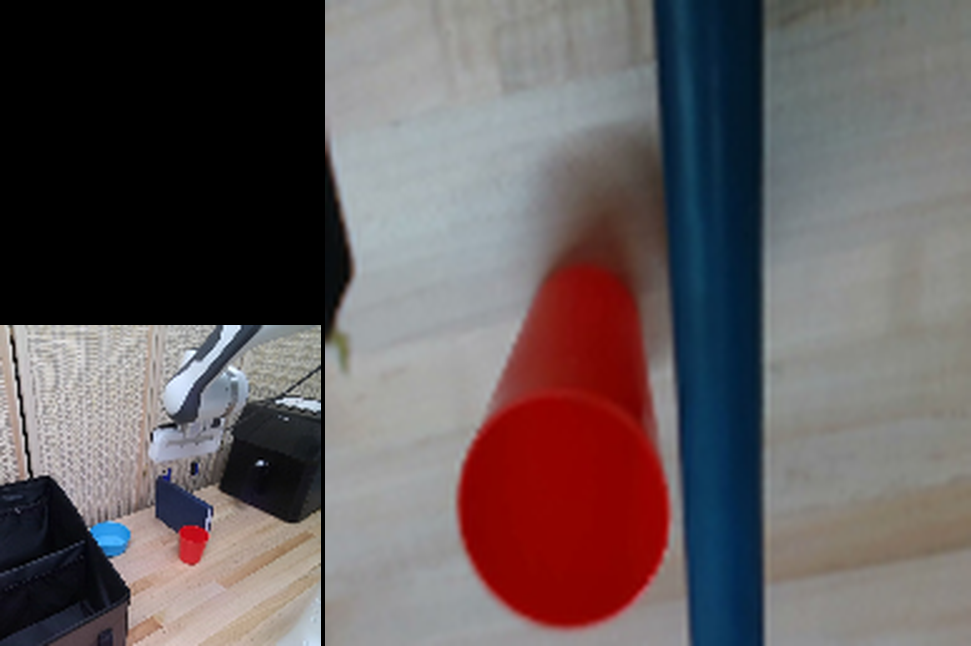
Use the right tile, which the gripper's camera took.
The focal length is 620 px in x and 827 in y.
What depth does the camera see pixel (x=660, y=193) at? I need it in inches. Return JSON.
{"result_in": 10.3}
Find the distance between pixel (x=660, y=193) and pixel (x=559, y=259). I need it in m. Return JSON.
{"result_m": 0.049}
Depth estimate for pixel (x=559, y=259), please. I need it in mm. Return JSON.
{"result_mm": 271}
